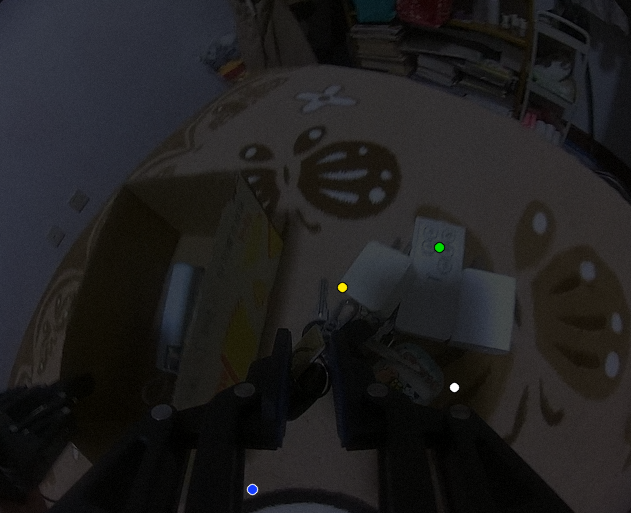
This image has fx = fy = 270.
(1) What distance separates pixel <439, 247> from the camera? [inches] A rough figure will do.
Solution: 9 inches
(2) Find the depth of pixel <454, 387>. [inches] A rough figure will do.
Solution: 7 inches
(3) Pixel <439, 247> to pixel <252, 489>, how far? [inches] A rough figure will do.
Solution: 11 inches
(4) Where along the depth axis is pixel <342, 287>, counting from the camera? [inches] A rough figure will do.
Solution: 9 inches
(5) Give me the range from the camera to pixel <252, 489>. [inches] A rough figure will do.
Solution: 7 inches
